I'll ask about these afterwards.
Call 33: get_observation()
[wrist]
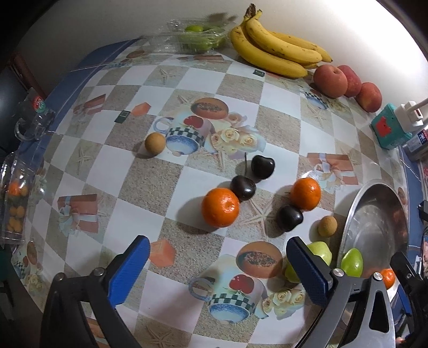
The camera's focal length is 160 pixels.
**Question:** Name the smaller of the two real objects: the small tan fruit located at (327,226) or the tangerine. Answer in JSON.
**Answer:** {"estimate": "small tan fruit"}

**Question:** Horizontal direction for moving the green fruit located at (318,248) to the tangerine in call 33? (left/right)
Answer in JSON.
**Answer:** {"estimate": "left"}

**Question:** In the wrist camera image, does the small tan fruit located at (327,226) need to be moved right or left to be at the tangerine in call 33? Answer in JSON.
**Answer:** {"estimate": "left"}

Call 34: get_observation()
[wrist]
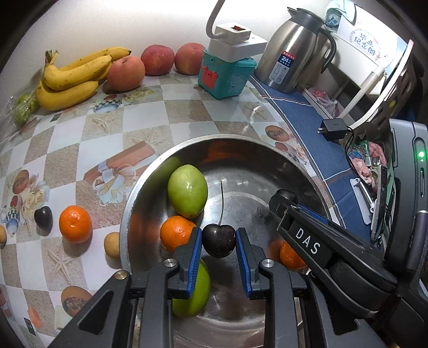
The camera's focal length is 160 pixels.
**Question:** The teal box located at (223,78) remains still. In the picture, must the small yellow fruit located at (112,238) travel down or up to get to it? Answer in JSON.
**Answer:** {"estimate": "up"}

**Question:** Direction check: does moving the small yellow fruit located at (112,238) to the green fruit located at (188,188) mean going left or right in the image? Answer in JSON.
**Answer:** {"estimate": "right"}

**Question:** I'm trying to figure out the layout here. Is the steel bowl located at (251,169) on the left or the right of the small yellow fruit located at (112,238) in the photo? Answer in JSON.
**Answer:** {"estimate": "right"}

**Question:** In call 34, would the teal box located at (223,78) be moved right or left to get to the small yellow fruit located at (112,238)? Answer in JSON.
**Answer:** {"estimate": "left"}

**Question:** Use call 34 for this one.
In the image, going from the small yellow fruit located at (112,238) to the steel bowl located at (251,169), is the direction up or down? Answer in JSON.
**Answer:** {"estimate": "up"}

